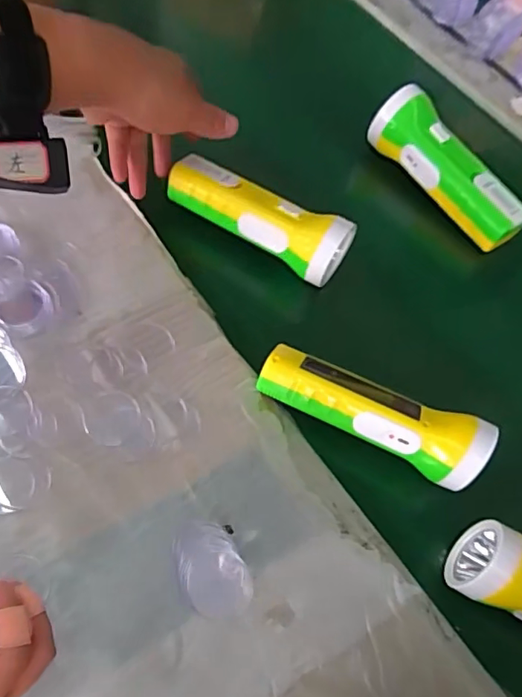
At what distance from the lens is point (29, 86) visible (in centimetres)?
34.7

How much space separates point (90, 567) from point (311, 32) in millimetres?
790

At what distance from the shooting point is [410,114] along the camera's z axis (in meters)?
0.56

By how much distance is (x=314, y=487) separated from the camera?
37.0cm

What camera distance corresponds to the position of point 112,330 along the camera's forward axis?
0.41m

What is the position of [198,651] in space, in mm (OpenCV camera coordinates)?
(-37, 199, 281)

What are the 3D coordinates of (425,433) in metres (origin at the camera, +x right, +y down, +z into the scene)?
(0.111, 0.067, 0.374)

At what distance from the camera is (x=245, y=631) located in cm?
29.5

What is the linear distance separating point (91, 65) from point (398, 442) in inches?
13.15

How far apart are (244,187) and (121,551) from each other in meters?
0.33

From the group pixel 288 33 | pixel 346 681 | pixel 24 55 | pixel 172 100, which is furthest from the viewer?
pixel 288 33

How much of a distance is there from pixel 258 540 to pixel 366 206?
0.40 metres

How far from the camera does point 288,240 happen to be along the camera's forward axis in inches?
18.32

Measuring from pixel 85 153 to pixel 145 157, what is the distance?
0.07m

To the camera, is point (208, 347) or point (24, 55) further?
point (208, 347)

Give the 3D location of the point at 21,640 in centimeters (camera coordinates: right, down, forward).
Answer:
(-12.1, 14.8, 20.3)

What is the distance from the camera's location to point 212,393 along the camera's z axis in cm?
39.3

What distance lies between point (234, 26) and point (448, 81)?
36.1cm

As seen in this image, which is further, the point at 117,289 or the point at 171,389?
the point at 117,289

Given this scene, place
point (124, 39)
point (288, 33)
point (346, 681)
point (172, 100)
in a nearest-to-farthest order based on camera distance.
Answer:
1. point (346, 681)
2. point (124, 39)
3. point (172, 100)
4. point (288, 33)

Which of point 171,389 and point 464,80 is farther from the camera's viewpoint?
point 464,80

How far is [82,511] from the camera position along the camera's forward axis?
1.049ft

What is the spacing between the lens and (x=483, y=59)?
2.316 ft
